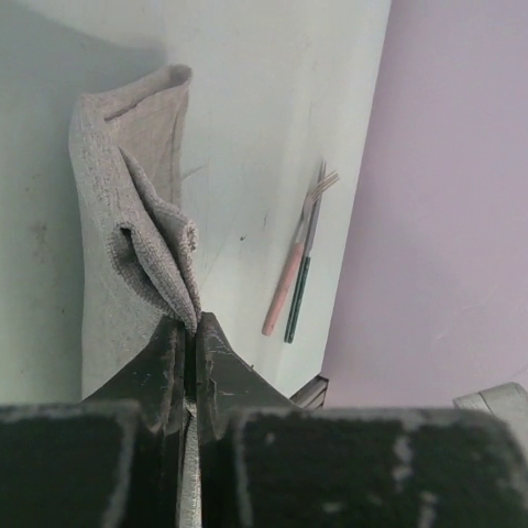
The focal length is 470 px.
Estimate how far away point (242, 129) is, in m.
0.41
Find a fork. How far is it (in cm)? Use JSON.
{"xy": [328, 182], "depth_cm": 61.3}
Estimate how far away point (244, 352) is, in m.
0.52
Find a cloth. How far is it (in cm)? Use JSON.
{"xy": [127, 123], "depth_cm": 26.9}
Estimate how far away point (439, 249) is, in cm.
73.0
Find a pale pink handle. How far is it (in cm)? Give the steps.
Location: (292, 264)
Endpoints: (264, 335), (300, 243)
Apparent size = √((300 − 264)² + (335 − 243)²) = 99 px
Real size ≈ 11.8 cm
Distance = focal length × real size / apparent size = 470 × 11.8 / 99 = 56.0 cm
